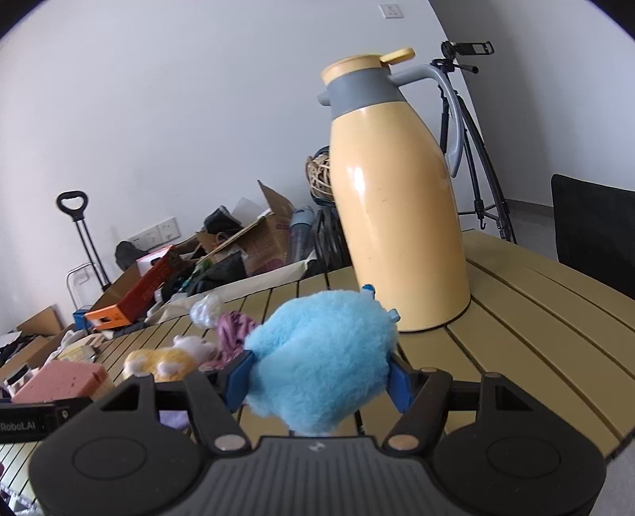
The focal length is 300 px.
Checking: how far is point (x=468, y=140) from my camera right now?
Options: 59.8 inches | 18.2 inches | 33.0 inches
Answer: 33.0 inches
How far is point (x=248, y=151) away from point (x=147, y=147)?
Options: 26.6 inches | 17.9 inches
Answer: 17.9 inches
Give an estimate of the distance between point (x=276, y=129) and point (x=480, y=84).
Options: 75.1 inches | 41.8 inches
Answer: 75.1 inches
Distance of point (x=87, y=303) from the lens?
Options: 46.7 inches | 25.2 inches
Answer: 46.7 inches
